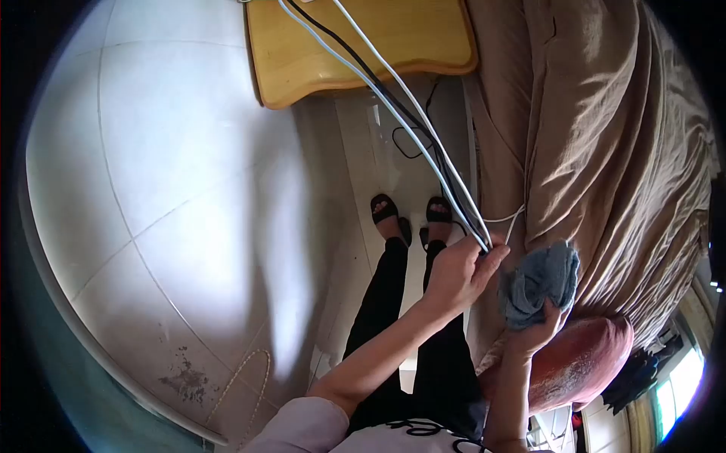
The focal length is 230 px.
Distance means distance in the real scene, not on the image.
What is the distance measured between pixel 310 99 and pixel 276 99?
243mm

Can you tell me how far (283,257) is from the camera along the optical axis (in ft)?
1.481

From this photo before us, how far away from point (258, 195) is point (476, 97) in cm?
43.4

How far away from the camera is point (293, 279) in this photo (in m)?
0.483

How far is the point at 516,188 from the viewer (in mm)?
340

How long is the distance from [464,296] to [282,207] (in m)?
0.383

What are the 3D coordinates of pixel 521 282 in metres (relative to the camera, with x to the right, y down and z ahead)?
(0.206, 0.071, 0.271)

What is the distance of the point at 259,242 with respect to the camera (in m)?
0.381

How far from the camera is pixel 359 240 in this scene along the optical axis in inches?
41.72

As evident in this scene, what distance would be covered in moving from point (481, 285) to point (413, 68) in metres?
0.335

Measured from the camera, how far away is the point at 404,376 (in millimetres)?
528

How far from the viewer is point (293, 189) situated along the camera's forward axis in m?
0.503

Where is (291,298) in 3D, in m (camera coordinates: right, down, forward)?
(-0.176, 0.145, 0.464)

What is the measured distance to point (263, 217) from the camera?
0.396 meters

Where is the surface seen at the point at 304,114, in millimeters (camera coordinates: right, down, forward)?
(-189, -323, 563)

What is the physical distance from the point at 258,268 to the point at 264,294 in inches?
1.95

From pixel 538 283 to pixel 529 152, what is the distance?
0.199 meters

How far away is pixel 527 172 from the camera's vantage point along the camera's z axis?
0.968 ft
